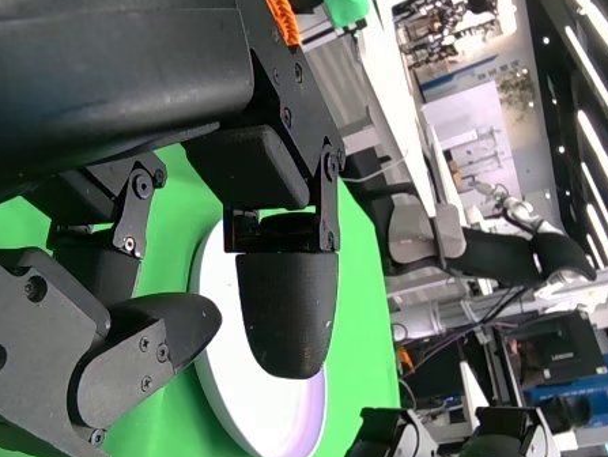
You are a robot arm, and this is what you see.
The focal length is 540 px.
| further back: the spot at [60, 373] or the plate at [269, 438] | plate at [269, 438] |
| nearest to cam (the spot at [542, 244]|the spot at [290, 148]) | spot at [290, 148] |
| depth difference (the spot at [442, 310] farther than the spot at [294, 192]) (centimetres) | 263 |
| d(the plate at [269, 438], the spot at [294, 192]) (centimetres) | 33 |
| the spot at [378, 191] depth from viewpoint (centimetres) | 193 |
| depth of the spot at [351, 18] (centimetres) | 104 |
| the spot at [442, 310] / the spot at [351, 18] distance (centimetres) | 200 |
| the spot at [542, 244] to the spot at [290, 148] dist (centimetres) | 230 |
